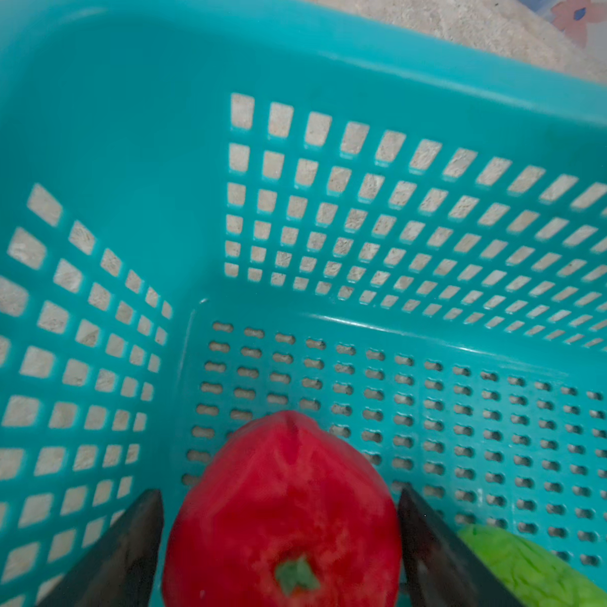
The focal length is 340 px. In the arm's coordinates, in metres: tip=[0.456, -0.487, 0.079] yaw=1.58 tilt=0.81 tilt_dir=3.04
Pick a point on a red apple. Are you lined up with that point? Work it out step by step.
Red apple: pixel (283, 520)
Where the gripper would land if lowered vertically: (281, 500)
Gap right in the image ≈ -0.002 m
Gap up in the image ≈ -0.001 m
Image right, in the arm's axes = (cos(yaw), sin(yaw)) = (cos(1.58), sin(1.58)) = (-0.009, 1.000)
Image up, in the arm's axes = (-sin(yaw), cos(yaw)) = (-1.000, -0.009)
Move = gap right × image right + gap up × image up = -0.002 × (-0.009, 1.000) + (-0.001) × (-1.000, -0.009) = (0.001, -0.002) m
New position = tip + move = (0.456, -0.487) + (0.001, -0.002) = (0.457, -0.489) m
Distance to move = √(0.001² + (-0.002)²) = 0.002 m
Lined up (within 0.02 m)? 0.002 < 0.02, so yes
